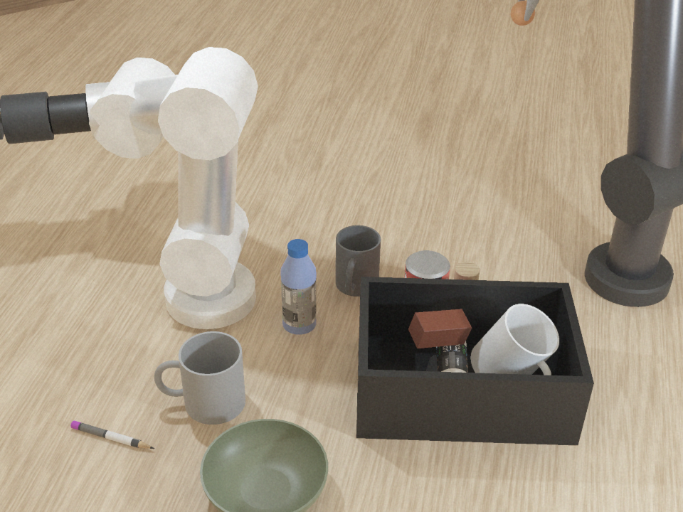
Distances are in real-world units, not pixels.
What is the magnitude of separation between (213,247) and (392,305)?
0.895 feet

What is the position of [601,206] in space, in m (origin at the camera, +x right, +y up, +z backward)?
(0.476, 0.091, -1.700)

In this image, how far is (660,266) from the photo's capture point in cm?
150.7

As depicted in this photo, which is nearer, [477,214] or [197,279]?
[197,279]

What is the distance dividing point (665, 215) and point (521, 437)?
42.5 cm

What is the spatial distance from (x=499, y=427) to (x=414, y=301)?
0.224 meters

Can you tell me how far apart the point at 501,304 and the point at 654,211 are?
263 mm

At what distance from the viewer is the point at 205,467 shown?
46.11 inches

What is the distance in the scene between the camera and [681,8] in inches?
49.08

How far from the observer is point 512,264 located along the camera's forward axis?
1.562 metres

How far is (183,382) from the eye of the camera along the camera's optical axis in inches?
49.27

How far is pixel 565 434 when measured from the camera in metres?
1.241

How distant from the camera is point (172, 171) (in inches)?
69.91

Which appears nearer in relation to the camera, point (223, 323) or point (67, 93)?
point (223, 323)

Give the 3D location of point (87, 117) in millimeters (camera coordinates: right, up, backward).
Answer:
(-374, 204, -1369)

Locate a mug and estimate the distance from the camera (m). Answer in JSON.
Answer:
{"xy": [510, 353], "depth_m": 1.249}

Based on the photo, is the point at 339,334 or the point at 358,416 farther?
the point at 339,334

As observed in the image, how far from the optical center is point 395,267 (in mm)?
1552
